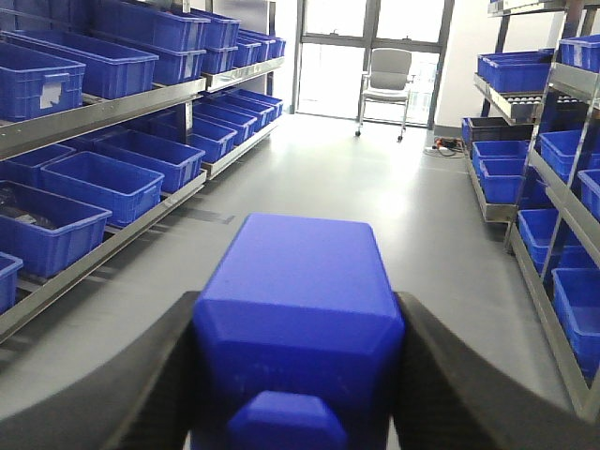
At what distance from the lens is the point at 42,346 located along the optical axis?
62.42 inches

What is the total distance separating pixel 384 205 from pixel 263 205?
0.805 metres

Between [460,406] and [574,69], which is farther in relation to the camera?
[574,69]

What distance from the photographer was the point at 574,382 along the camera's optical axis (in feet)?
4.573

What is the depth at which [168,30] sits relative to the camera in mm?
2187

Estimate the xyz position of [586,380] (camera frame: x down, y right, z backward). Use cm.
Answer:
(50.0, 84.2, -136.5)

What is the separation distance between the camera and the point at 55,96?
1.480 m

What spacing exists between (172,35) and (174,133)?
756 millimetres

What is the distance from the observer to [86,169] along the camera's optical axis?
2.236 metres

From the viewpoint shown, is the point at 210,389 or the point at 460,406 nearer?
the point at 460,406

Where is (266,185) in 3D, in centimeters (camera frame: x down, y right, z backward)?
(-17.9, -23.3, -334.1)

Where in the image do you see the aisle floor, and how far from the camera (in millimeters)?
[375, 187], 3406 millimeters

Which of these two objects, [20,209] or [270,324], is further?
[20,209]

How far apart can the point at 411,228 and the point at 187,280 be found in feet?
4.510

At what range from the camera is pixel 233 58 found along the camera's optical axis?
117.94 inches

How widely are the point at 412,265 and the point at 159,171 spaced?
1372mm

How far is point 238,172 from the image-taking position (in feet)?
11.781

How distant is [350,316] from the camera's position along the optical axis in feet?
0.315
